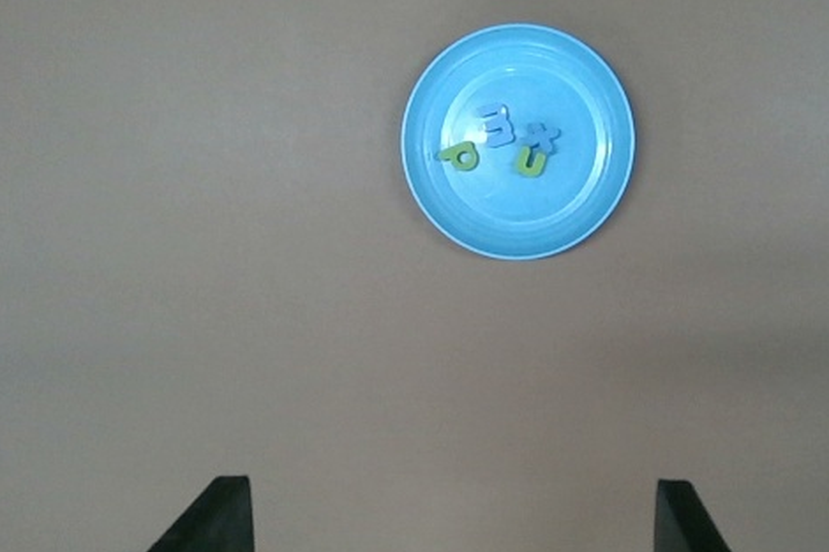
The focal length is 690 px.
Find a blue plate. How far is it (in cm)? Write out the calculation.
Location: (582, 193)
Edges: (518, 25), (518, 260)
Size in the image = 260 − 25 = 235 px
Actual size ≈ 20.1 cm
Distance = focal length × actual size ÷ size in the image = 690 × 20.1 ÷ 235 = 59.0 cm
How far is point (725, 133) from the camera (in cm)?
59.8
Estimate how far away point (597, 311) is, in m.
0.62
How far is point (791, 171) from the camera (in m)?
0.60
